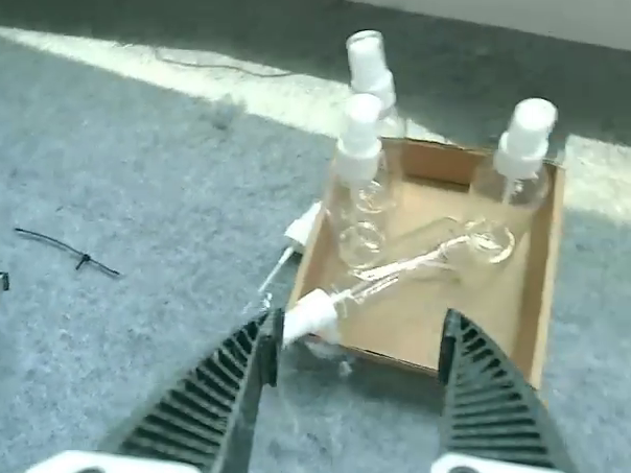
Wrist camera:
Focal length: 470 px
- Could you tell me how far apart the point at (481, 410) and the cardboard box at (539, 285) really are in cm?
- Estimated: 22.5 centimeters.
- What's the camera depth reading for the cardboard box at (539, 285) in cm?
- Somewhere near 28.8 centimeters.
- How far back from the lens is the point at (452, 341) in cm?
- It's about 11.3 centimeters away.
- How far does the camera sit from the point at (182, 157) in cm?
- That's 41.4 centimeters.
